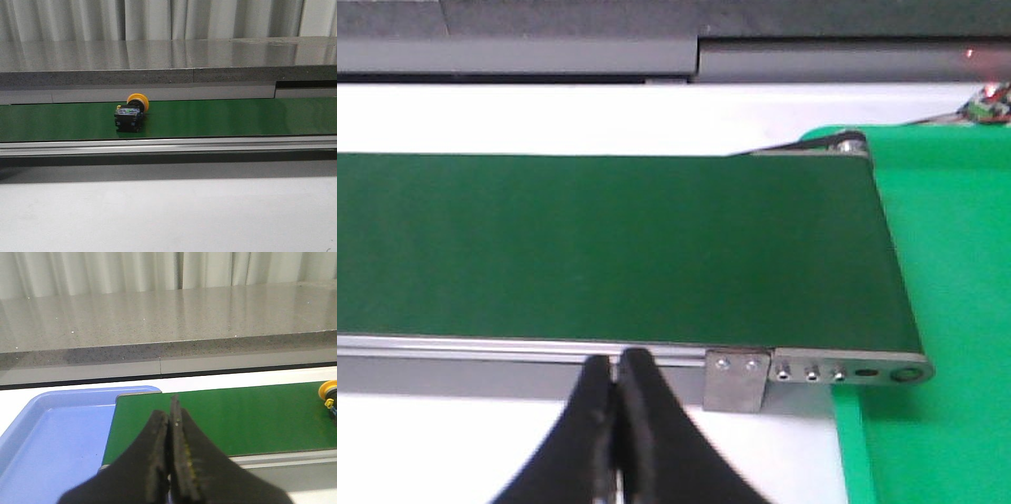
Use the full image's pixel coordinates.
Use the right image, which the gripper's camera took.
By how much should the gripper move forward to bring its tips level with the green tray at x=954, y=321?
257 mm

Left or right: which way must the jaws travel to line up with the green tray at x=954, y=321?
right

